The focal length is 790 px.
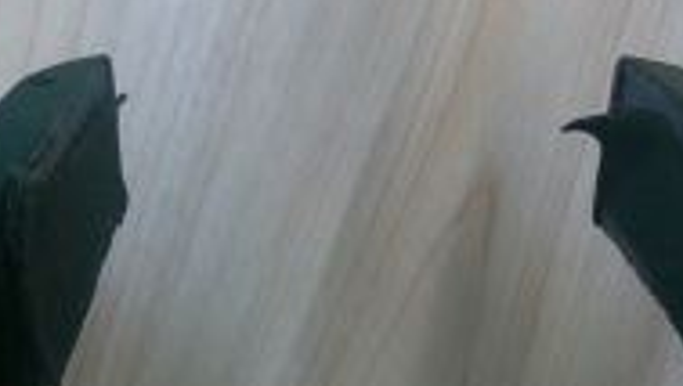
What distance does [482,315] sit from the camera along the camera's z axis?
0.463 feet

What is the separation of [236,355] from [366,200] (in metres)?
0.037

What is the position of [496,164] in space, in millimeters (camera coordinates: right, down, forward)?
(28, -5, 144)

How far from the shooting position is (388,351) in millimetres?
143

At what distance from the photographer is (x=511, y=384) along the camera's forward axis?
0.457ft

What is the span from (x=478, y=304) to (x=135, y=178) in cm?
6.9

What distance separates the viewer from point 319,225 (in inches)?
5.79

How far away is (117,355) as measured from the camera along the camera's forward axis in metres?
0.149

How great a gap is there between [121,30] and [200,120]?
0.027 metres

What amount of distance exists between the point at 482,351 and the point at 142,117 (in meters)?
0.078

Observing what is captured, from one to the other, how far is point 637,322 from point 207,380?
0.250ft

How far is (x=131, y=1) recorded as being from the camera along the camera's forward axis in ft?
0.519

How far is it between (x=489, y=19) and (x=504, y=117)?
1.9 cm

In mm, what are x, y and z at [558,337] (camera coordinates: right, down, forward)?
(37, 24, 139)

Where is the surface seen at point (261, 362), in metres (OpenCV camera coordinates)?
(-0.015, 0.031, 0.145)

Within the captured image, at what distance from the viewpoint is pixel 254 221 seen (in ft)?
0.489

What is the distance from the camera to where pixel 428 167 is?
146 mm

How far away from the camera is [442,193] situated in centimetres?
14.5
